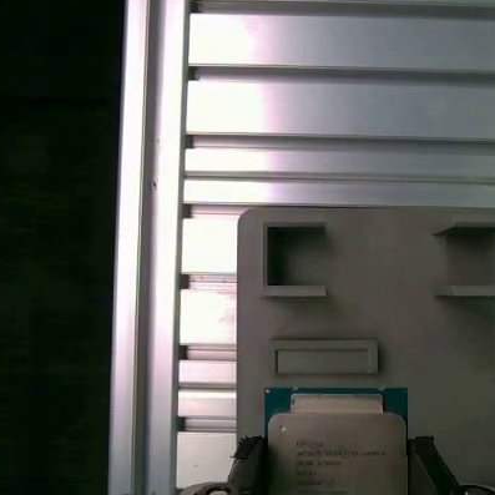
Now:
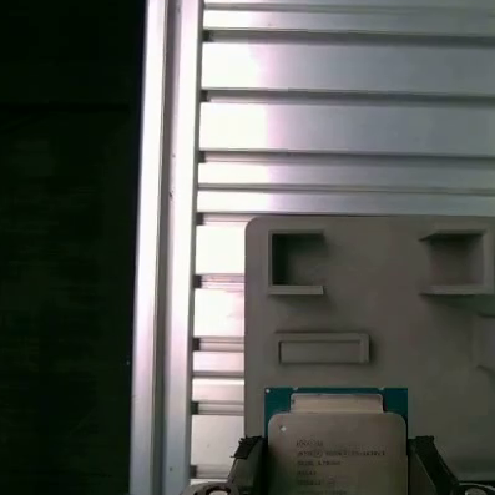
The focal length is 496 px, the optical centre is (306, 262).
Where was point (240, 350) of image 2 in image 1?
[231, 359]
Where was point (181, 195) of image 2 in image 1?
[166, 184]
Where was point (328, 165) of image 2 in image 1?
[330, 150]
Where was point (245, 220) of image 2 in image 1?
[237, 212]
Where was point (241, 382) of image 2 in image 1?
[232, 394]
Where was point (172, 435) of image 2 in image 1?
[155, 452]
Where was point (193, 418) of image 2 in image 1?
[179, 435]
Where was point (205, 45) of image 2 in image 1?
[193, 17]
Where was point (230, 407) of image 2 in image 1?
[220, 422]
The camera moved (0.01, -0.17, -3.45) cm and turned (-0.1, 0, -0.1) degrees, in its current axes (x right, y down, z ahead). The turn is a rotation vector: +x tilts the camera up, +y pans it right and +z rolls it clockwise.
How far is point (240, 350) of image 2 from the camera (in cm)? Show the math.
Match in image 1: (231, 359)
Lens distortion: small
With the camera's turn undone = (231, 359) rotated by (0.1, 0, 0.1) degrees = (231, 358)
Parallax in x = 231 - 240 = -9 px, too small to triangulate
Depth by eye ~ 31.2 cm
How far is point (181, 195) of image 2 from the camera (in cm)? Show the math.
Match in image 1: (166, 184)
Lens distortion: small
With the camera's turn undone = (166, 184) rotated by (0.1, 0, 0.1) degrees = (166, 183)
Parallax in x = 166 - 181 = -15 px
Pixels from centre = 166 - 306 = -140 px
Depth = (focal length * move right - pixels from centre * move ahead) / parallax = (496 * 0.01 - (-140) * (-3.45)) / (-15) = (4.96 - 483) / (-15) = -478.04 / (-15) = 31.9 cm
